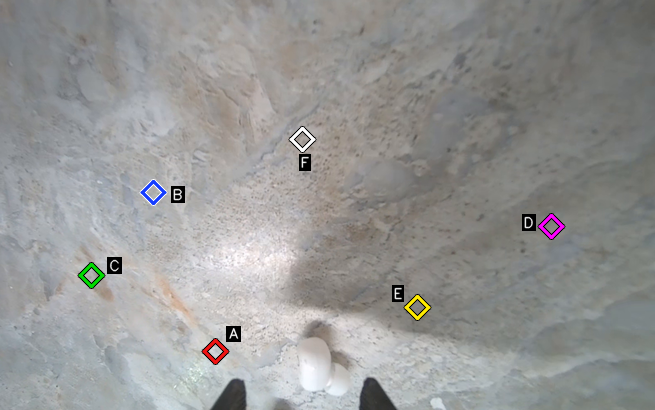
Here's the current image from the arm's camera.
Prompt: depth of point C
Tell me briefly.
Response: Somewhere near 13.0 cm.

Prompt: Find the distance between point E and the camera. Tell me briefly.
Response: 11.0 cm from the camera.

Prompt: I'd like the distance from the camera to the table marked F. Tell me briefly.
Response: Around 10.1 cm.

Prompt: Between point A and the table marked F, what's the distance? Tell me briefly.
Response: Looks like 10.6 cm.

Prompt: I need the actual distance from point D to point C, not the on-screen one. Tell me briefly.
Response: About 19.9 cm.

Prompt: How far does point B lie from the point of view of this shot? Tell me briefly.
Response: It's 11.4 cm away.

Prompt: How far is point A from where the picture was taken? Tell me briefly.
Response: 13.0 cm.

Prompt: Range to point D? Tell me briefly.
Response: About 9.8 cm from the camera.

